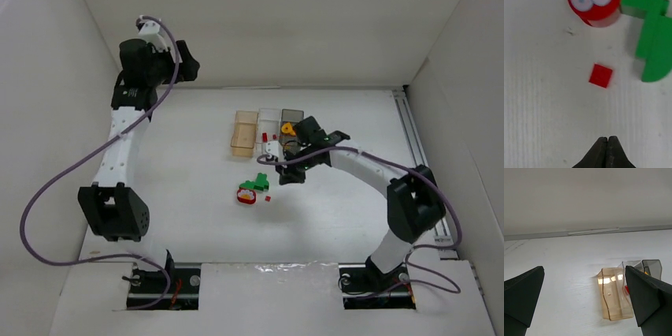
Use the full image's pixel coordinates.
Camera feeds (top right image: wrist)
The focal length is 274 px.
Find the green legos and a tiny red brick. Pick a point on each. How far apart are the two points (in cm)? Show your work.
Green legos: at (665, 37), depth: about 18.8 cm
Tiny red brick: at (599, 75), depth: about 22.2 cm
Offset in the image plane: about 5.2 cm
Depth offset = 22.2 - 18.8 = 3.4 cm
Distance = sqrt(offset in the image plane^2 + depth offset^2) = sqrt(5.2^2 + 3.4^2) = 6.2 cm
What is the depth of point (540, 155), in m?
0.238
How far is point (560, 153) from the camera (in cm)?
23.6
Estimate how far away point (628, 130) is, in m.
0.230
